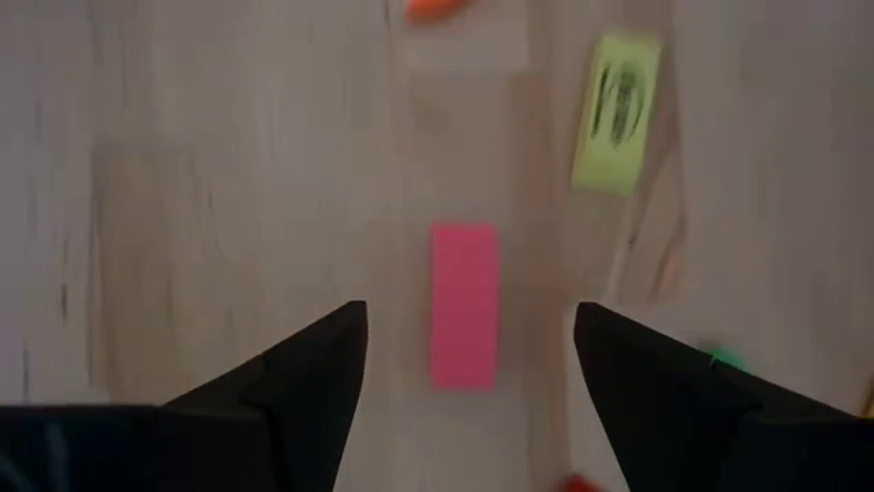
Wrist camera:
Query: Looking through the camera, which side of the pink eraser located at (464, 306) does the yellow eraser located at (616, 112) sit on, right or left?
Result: right
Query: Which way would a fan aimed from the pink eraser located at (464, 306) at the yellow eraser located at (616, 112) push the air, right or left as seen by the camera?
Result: right
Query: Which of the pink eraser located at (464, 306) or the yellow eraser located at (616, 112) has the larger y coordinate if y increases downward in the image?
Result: the pink eraser
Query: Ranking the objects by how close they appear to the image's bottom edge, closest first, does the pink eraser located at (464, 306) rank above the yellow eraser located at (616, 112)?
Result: yes
